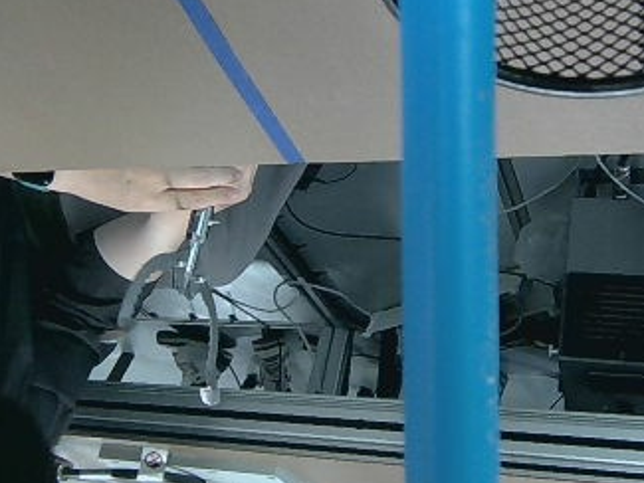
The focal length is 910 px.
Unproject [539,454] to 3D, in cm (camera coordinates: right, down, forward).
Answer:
(22.7, 22.2, 95.0)

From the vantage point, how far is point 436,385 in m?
0.124

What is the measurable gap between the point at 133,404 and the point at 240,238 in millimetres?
260

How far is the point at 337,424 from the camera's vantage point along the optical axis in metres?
1.052

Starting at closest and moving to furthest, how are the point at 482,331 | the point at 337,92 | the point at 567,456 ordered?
1. the point at 482,331
2. the point at 337,92
3. the point at 567,456

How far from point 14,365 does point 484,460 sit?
94.9cm

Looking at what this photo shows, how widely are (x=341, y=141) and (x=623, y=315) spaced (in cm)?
113.2

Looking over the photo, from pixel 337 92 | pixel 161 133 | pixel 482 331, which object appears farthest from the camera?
pixel 161 133

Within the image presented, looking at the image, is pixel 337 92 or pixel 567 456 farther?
pixel 567 456

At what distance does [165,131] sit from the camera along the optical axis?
1.473 feet

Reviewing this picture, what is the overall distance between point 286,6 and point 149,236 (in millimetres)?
680

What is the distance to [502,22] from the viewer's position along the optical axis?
0.215 metres

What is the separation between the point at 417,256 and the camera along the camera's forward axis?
124 millimetres

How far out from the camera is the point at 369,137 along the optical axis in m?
0.414

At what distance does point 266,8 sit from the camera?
0.354 meters

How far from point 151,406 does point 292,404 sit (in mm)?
187

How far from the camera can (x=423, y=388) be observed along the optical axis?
125 mm

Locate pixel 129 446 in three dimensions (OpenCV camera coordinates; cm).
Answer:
(-23.3, 24.9, 113.9)

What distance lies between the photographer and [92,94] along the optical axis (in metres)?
0.433

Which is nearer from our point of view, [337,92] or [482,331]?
[482,331]

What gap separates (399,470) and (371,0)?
0.767 meters

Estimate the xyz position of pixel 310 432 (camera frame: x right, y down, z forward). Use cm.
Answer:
(-1.3, 21.8, 105.7)
